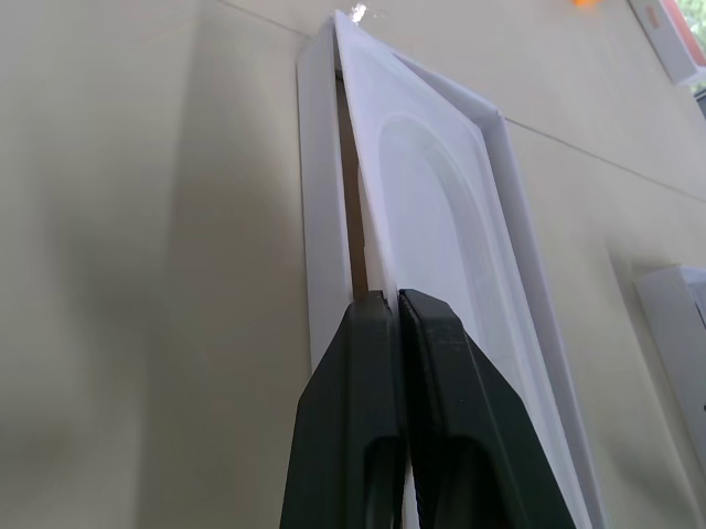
Input: What distance is the spot at pixel (665, 47) from the camera at?
[1] 164.6 inches
[2] 82.5 inches
[3] 41.3 inches
[4] 20.7 inches
Output: [4]
Input: In this image, is the spot at pixel (463, 141) over 10 inches away from the camera?
[1] Yes
[2] No
Output: [2]
Input: What's the camera's distance to the spot at pixel (341, 236)?
[1] 0.5 inches
[2] 4.6 inches
[3] 2.3 inches
[4] 1.1 inches
Output: [2]
